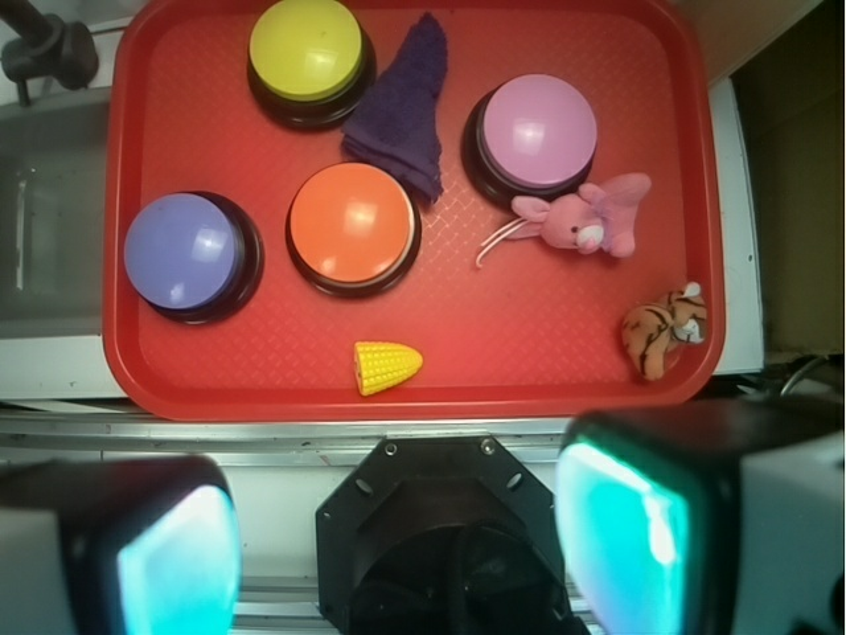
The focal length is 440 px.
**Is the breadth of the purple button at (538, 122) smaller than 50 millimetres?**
nope

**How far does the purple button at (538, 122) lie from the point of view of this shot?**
about 10.1 inches

